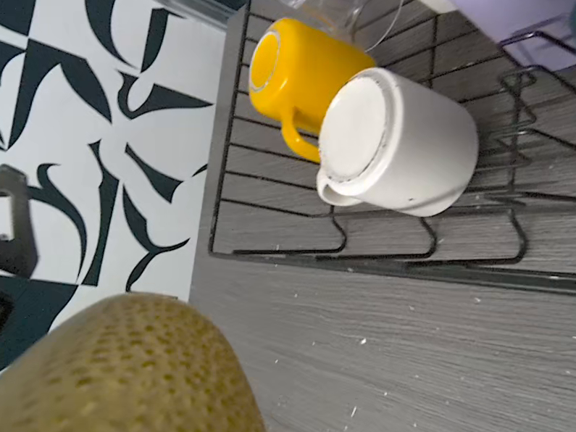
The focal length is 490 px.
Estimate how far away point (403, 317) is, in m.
0.397
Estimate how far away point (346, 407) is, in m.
0.432
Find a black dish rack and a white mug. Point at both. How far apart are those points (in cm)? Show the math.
Black dish rack: pixel (575, 216), depth: about 30.0 cm
White mug: pixel (397, 140), depth: about 29.5 cm
Gap across the image: about 11.9 cm
Depth gap = 30.0 - 29.5 = 0.5 cm
Distance = sqrt(gap across the image^2 + depth gap^2) = sqrt(11.9^2 + 0.5^2) = 11.9 cm
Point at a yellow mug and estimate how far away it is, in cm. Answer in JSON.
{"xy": [305, 62], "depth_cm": 38.2}
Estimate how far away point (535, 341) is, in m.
0.307
